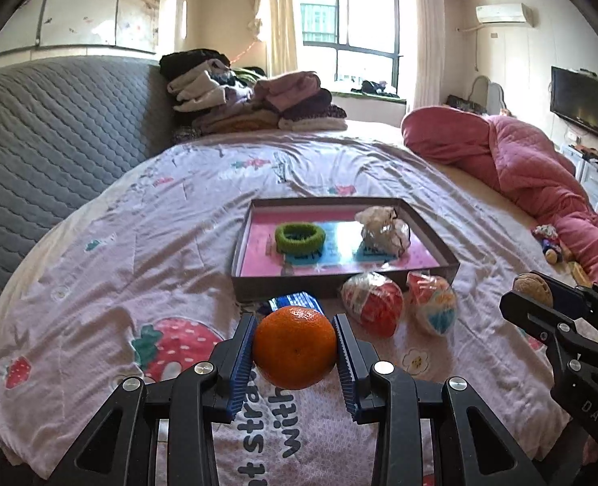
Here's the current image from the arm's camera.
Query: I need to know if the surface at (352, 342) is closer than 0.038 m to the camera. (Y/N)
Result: N
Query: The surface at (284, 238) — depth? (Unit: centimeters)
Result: 36.1 cm
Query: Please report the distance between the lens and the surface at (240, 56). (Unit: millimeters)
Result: 2105 mm
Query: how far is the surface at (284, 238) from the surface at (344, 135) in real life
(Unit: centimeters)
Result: 94.4 cm
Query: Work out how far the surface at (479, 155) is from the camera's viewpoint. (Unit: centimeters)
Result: 71.3 cm
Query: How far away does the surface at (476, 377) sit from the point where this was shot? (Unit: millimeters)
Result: 184 mm
